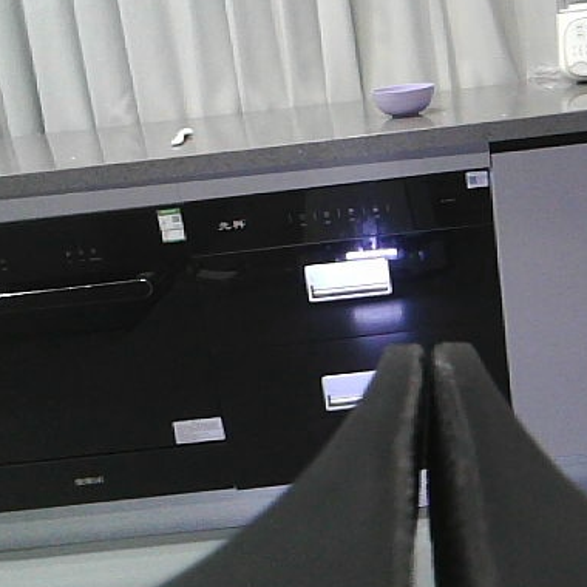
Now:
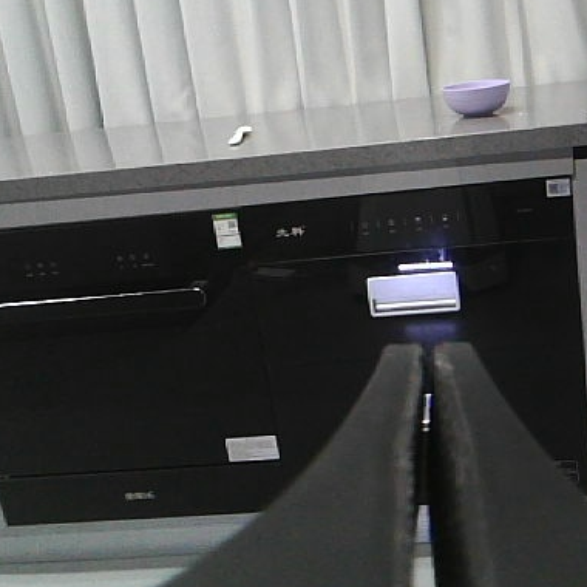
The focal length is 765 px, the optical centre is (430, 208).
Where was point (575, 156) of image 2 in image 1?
[491, 151]
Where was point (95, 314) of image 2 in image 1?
[45, 307]
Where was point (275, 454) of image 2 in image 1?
[221, 435]
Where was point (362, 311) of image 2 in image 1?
[300, 297]
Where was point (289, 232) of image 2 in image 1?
[231, 225]
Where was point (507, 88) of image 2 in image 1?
[431, 91]
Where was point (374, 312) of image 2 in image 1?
[312, 298]
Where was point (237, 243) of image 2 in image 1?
[181, 236]
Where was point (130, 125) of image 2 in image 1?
[71, 130]
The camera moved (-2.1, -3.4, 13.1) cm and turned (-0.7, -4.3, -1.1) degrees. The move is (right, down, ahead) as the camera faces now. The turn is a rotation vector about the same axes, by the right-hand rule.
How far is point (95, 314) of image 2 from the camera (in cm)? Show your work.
Match in image 1: (45, 307)
Lens distortion: small
Without the rotation = (45, 307) rotated by (0.7, 4.3, 1.1) degrees = (113, 288)
Shift in y = 288 - 314 = -26 px
Pixels from centre = 288 - 208 = 80 px
Depth = (focal length * move down - pixels from centre * move ahead) / shift = (765 * (-3.4) - 80 * 13.1) / (-26) = (-2601 - 1048) / (-26) = -3649 / (-26) = 140.3 cm
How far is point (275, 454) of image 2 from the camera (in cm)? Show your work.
Match in image 1: (221, 435)
Lens distortion: small
Without the rotation = (221, 435) rotated by (0.7, 4.3, 1.1) degrees = (278, 418)
Shift in y = 418 - 454 = -36 px
Pixels from centre = 418 - 208 = 210 px
Depth = (focal length * move down - pixels from centre * move ahead) / shift = (765 * (-3.4) - 210 * 13.1) / (-36) = (-2601 - 2751) / (-36) = -5352 / (-36) = 148.7 cm
